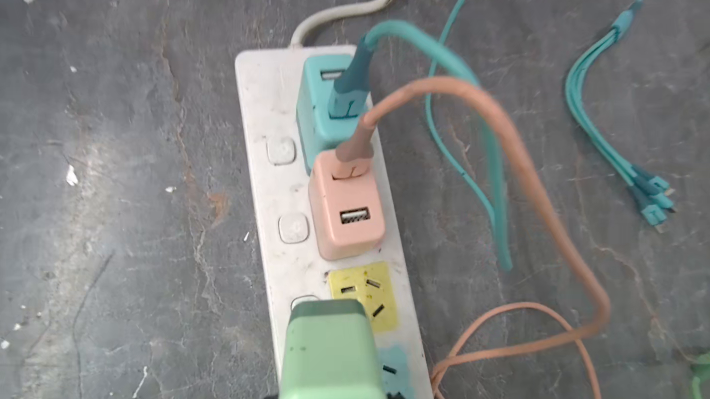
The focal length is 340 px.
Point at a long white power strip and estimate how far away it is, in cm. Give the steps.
Location: (297, 269)
Opposite edges: (265, 276), (401, 248)
Apparent span = sqrt((401 - 265)^2 + (276 - 248)^2) = 139 px
Actual span ≈ 7.7 cm
Distance from the camera = focal length * actual span / apparent span = 340 * 7.7 / 139 = 18.8 cm
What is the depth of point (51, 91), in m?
0.20
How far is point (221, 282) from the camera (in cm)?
19.9
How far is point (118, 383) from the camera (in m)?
0.18
